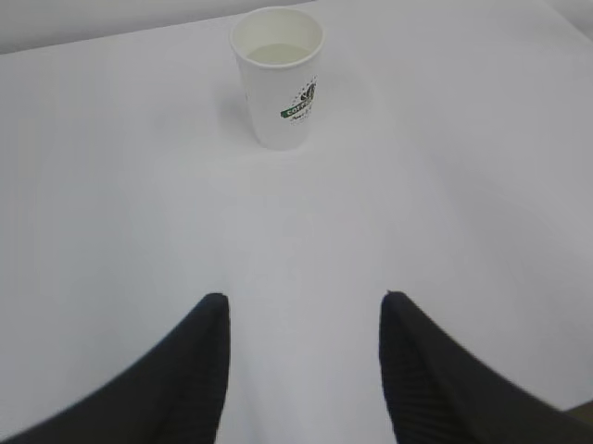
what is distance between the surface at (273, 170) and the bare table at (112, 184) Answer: Roughly 16.3cm
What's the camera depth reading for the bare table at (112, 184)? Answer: Roughly 46.1cm
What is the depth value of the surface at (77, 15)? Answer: Roughly 61.1cm
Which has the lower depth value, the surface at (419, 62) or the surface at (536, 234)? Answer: The surface at (536, 234)
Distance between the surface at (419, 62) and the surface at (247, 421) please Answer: Roughly 44.7cm
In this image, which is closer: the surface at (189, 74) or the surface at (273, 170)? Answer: The surface at (273, 170)
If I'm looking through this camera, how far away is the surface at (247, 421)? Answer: Roughly 32.6cm
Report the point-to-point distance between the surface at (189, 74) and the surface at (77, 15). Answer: Roughly 19.0cm
